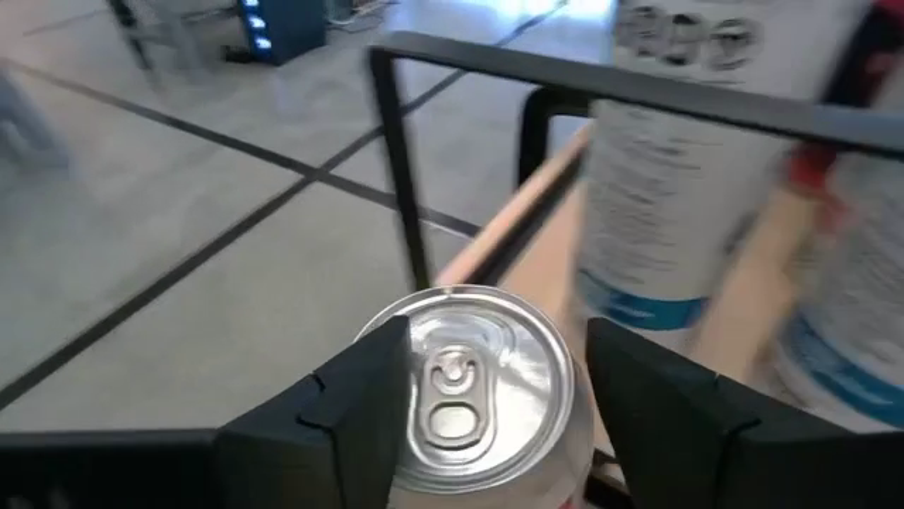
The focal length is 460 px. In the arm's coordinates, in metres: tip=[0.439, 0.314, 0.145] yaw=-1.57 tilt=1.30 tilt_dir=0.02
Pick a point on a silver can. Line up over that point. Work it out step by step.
Silver can: pixel (466, 396)
Going straight down, the gripper lands at: (499, 338)
Gap right in the image ~ -0.008 m
Gap up in the image ~ -0.015 m
Image right, in the arm's axes = (cos(yaw), sin(yaw)) = (cos(-1.57), sin(-1.57)) = (0.001, -1.000)
Image up, in the arm's axes = (-sin(yaw), cos(yaw)) = (1.000, 0.001)
Move = gap right * image right + gap up * image up = -0.008 * (0.001, -1.000) + (-0.015) * (1.000, 0.001) = (-0.015, 0.008) m
Target = tip + move = (0.439, 0.314) + (-0.015, 0.008) = (0.424, 0.322) m
Distance to move = sqrt((-0.015)**2 + 0.008**2) = 0.017 m
Lined up already (within 0.02 m)? 0.017 < 0.02, so yes
